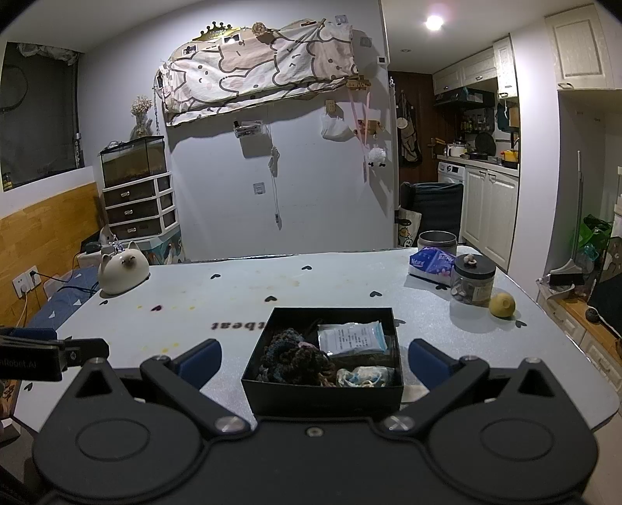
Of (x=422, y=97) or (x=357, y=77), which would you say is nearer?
(x=357, y=77)

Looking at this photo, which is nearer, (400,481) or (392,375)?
(400,481)

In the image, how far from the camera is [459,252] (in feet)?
2.588

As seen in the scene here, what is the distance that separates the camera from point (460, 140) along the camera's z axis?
287.7 cm

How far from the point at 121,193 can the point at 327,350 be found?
1300mm

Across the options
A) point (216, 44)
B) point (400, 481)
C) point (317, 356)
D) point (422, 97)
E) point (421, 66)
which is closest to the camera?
point (400, 481)

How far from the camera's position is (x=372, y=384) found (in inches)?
13.04

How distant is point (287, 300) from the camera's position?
2.089 ft

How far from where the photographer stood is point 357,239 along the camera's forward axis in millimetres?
1461

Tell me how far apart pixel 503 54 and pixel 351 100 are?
1470 millimetres

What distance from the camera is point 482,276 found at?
0.515 m

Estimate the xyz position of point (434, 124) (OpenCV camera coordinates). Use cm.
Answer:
(139.3, -173.8, 294.9)

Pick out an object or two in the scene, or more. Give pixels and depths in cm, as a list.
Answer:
- packet (352, 337): 41.3 cm
- scrunchies (295, 356): 33.8 cm
- black box (322, 392): 31.0 cm

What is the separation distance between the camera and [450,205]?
1.431 meters

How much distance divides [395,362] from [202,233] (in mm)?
1338

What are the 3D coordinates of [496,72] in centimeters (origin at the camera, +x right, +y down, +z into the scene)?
(144.3, -158.8, 158.4)

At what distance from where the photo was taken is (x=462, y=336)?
46.3cm

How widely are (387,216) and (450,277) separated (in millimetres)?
866
